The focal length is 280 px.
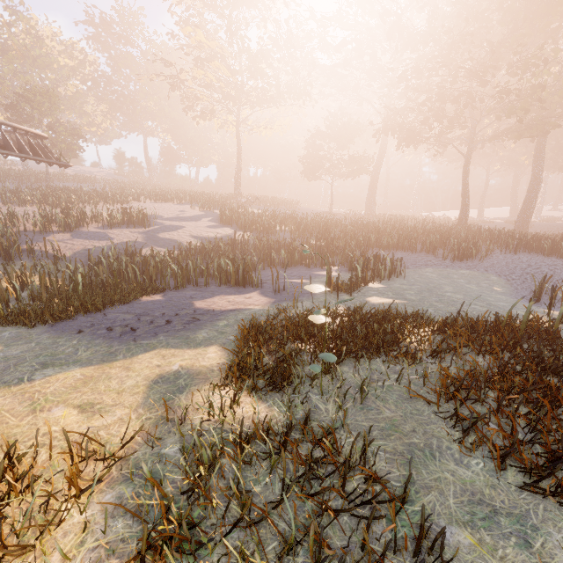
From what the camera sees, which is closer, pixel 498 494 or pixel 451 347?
pixel 498 494

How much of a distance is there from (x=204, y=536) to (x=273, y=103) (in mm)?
36289

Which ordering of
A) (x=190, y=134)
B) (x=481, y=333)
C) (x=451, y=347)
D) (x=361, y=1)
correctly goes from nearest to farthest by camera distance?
(x=451, y=347) < (x=481, y=333) < (x=361, y=1) < (x=190, y=134)

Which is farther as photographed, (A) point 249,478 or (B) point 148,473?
(A) point 249,478

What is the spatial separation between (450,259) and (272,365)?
17173 mm

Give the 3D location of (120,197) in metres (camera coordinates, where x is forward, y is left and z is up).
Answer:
(31.41, 17.91, 9.37)

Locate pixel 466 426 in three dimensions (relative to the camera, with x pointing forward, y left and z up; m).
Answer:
(3.71, -2.44, -1.91)

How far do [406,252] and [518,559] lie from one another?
19465mm

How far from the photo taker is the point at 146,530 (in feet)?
7.07

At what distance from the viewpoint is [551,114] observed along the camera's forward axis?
94.9 feet

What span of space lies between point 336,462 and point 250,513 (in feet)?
3.66

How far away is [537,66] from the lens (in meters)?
19.5

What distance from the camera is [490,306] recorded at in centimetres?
881

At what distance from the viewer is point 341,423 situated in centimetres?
375

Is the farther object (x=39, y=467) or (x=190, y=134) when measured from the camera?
(x=190, y=134)

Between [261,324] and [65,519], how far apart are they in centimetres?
454

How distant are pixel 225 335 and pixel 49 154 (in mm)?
21659

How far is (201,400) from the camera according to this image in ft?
14.2

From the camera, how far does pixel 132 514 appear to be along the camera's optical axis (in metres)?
2.60

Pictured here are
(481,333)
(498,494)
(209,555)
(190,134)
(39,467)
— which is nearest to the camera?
(209,555)

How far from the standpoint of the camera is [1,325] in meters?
7.21

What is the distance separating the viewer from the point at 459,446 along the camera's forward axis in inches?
124

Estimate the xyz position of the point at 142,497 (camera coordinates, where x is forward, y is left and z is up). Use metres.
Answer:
(2.87, 1.41, -2.20)
